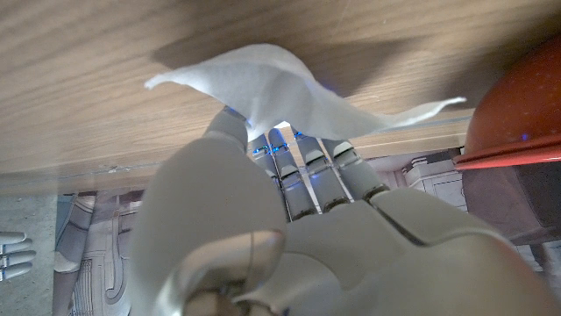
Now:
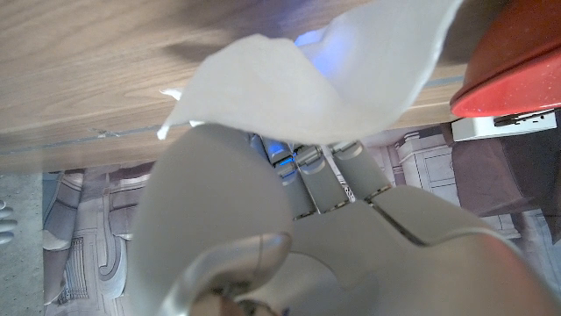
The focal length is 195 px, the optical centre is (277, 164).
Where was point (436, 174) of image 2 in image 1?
[447, 201]
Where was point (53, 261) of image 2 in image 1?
[63, 282]
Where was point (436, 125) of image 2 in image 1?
[444, 150]
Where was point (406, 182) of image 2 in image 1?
hidden
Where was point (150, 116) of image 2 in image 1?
[157, 155]
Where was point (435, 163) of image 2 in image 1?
[445, 190]
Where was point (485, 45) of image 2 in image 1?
[484, 113]
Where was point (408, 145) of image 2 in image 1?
[416, 170]
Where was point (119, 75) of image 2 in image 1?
[129, 131]
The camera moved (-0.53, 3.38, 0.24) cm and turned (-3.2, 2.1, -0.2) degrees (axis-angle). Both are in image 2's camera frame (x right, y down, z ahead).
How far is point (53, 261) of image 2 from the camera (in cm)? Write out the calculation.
Match in image 1: (63, 282)
Lens distortion: small, but non-square pixels can throw off triangulation
Depth ~ 64.1 cm
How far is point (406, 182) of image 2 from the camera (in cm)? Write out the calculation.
Match in image 1: hidden, so can't triangulate
Depth ~ 50.1 cm
